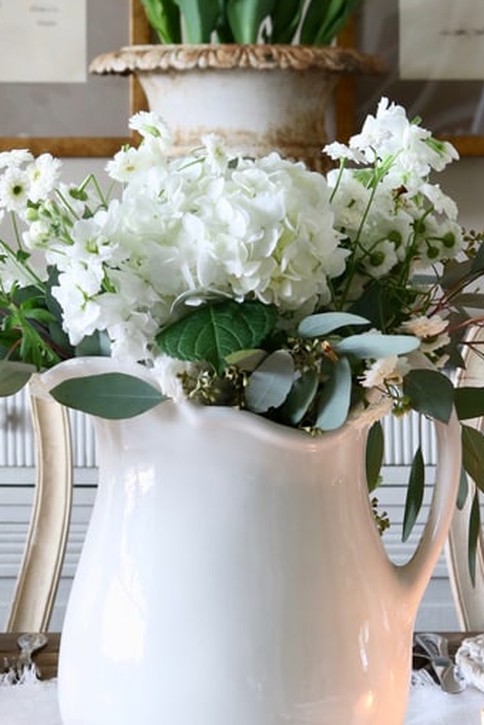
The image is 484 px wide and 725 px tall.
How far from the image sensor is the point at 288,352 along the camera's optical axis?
81 centimetres

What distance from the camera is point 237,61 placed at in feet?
6.53

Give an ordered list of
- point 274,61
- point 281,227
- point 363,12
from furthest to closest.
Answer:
1. point 363,12
2. point 274,61
3. point 281,227

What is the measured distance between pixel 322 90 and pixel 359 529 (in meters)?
1.32

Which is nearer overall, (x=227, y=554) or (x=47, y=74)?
(x=227, y=554)

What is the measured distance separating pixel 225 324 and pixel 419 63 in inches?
64.7

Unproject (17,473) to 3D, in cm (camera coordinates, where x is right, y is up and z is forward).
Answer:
(-30, -15, 213)

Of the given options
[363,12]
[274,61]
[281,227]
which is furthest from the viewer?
[363,12]

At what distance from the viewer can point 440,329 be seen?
834 mm

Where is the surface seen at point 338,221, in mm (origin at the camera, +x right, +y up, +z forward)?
(52, 76, 841)

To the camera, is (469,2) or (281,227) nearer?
(281,227)

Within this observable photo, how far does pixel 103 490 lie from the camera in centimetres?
88

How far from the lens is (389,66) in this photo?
2.34m

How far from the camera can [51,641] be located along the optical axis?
124 centimetres

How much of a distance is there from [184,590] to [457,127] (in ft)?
5.39

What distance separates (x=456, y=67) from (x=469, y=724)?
1.52 meters

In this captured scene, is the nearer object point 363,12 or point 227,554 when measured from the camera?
point 227,554

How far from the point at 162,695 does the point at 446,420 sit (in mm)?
209

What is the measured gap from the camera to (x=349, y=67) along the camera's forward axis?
2062 mm

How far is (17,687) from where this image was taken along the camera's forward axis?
3.58ft

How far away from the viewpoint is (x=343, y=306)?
2.82 feet

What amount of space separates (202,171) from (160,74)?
4.25 ft

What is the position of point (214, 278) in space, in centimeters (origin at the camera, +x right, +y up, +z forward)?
(-1, 4, 79)
